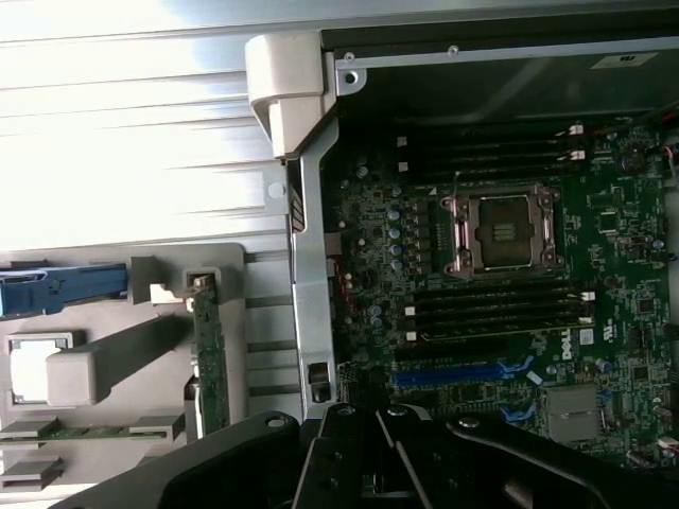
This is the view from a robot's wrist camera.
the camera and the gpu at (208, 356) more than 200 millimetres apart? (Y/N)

Y

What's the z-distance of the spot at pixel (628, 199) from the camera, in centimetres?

35.0 centimetres

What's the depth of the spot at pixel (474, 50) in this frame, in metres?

0.198 metres

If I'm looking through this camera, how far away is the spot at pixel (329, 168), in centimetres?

34.4 centimetres

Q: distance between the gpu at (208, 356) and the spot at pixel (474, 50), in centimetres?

25.7 centimetres

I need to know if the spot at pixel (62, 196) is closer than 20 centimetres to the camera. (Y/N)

N

